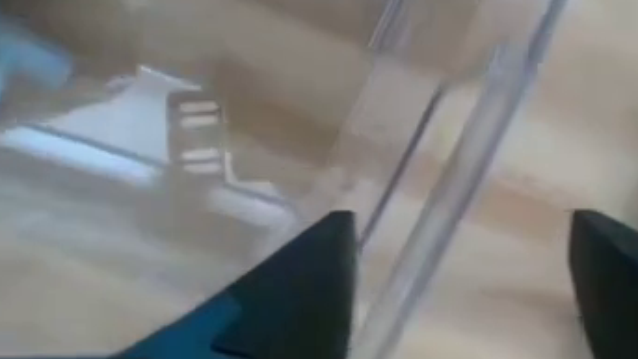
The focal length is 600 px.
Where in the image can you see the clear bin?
(458, 149)

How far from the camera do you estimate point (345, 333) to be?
0.315 feet

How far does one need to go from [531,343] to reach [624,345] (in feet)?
0.527

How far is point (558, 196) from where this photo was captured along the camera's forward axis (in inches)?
8.63

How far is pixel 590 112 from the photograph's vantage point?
213 millimetres

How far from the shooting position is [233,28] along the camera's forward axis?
202mm

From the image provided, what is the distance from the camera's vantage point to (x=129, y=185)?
21.1 cm

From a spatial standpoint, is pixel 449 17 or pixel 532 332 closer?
pixel 449 17

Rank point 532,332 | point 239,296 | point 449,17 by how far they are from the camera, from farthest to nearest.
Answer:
point 532,332
point 449,17
point 239,296

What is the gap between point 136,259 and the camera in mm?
217

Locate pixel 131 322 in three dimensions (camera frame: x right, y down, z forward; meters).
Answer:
(-0.062, 0.048, 0.222)

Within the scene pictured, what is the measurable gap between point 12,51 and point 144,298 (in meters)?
0.090

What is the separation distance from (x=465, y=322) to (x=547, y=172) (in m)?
0.065

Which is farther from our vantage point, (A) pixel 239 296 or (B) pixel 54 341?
(B) pixel 54 341

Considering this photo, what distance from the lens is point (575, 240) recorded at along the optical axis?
0.098 m

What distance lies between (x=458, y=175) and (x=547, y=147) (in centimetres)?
3.6

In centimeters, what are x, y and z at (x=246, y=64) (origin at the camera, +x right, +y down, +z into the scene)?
(-2.3, -3.9, 20.4)

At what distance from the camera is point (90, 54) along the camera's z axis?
20.2 centimetres
